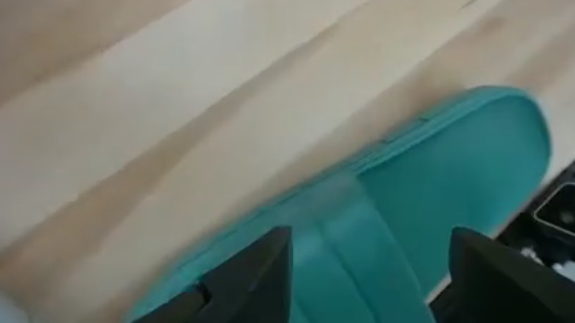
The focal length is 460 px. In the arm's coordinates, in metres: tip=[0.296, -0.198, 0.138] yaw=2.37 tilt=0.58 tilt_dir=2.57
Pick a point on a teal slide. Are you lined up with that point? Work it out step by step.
Teal slide: pixel (441, 204)
Where the gripper would land: (186, 141)
Gap right in the image ≈ 0.143 m
Gap up in the image ≈ -0.048 m
Image right, in the arm's axes = (cos(yaw), sin(yaw)) = (cos(2.37), sin(2.37)) = (-0.717, 0.697)
Image up, in the arm's axes = (-sin(yaw), cos(yaw)) = (-0.697, -0.717)
Move = gap right · image right + gap up · image up = 0.143 · (-0.717, 0.697) + (-0.048) · (-0.697, -0.717) = (-0.069, 0.134) m
Target = tip + move = (0.296, -0.198) + (-0.069, 0.134) = (0.227, -0.064) m
Distance to move = √((-0.069)² + 0.134²) = 0.151 m
Lined up (within 0.02 m)? 0.151 ≥ 0.02, so no
